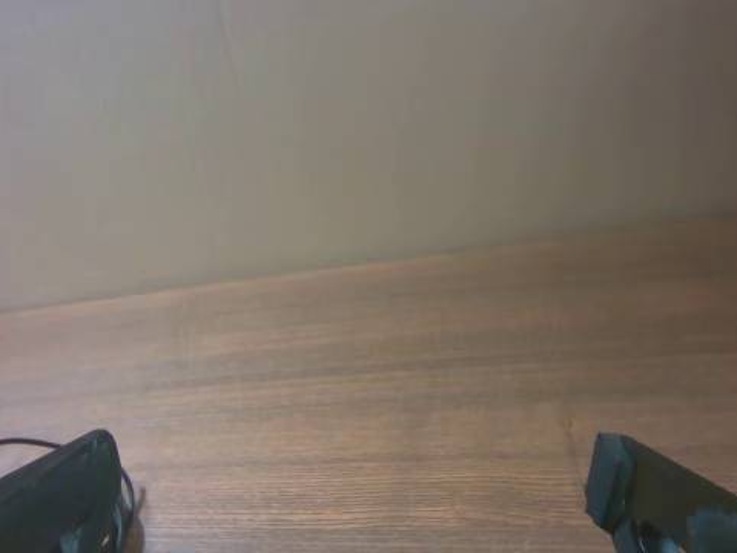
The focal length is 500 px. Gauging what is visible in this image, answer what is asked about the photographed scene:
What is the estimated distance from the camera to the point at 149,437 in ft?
1.344

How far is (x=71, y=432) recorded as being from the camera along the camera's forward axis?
0.436m

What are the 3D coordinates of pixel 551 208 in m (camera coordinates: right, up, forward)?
(0.218, 0.081, 0.594)

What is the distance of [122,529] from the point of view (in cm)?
32.3

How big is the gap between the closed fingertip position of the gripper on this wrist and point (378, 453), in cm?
26.5

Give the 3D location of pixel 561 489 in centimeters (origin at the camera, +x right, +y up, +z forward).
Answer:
(11.3, -12.5, 29.2)

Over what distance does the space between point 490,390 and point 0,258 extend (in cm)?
71.6

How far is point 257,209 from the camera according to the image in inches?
24.98

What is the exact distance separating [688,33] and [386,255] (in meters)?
0.398

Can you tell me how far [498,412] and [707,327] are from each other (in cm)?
18.8

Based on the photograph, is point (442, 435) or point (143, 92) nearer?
point (442, 435)

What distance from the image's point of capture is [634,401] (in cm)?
34.3

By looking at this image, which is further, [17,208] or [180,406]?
[17,208]

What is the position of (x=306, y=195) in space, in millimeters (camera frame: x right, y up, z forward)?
(-77, 100, 619)

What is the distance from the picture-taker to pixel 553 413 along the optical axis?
1.137 feet

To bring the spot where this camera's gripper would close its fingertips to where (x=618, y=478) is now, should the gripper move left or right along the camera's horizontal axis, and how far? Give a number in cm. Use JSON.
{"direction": "right", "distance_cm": 4.6}

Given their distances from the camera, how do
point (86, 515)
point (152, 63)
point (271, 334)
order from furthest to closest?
point (152, 63)
point (271, 334)
point (86, 515)

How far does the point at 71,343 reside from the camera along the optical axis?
0.603m

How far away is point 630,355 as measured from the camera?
38.5 centimetres

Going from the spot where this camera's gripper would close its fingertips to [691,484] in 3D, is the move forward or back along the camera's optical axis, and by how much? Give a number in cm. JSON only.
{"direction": "back", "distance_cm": 2.3}

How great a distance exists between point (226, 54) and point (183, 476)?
440 millimetres

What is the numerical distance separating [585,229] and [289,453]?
44.0cm

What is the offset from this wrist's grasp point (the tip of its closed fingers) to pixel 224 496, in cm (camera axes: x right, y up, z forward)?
(-9.6, -11.5, 24.1)

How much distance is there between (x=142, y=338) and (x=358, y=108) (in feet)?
1.202

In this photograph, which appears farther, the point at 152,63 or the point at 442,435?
the point at 152,63

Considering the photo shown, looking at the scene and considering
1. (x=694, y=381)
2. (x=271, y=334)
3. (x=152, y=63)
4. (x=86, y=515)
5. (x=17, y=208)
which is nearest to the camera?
(x=86, y=515)

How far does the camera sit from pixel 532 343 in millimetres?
423
